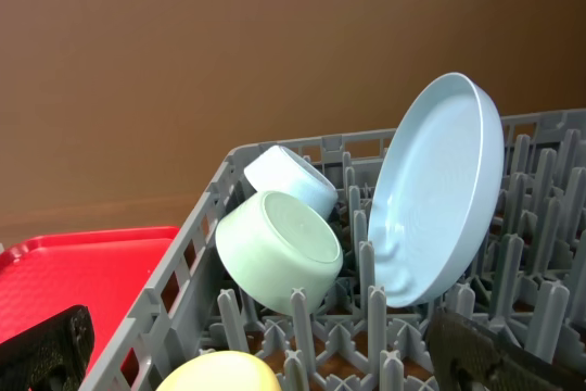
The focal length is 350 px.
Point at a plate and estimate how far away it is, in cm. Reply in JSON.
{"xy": [441, 174], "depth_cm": 29.7}
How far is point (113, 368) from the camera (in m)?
0.21
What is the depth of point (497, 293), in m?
0.28
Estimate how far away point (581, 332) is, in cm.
27.8
